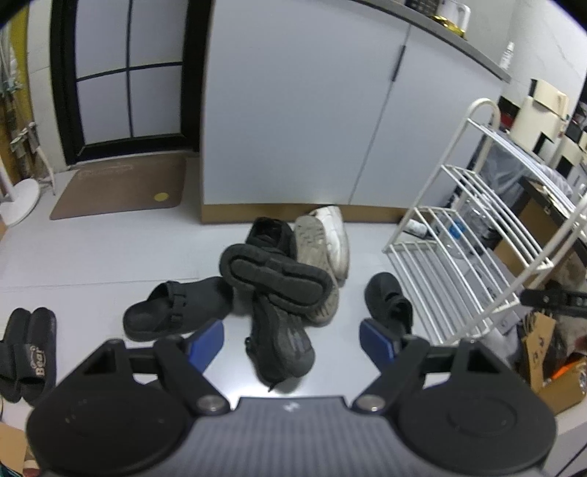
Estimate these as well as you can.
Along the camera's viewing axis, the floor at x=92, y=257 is 68.9 centimetres out.
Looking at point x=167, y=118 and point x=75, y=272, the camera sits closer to point x=75, y=272.
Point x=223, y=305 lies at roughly 64.3 centimetres from the camera.
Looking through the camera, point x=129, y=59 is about 72.8 centimetres away.
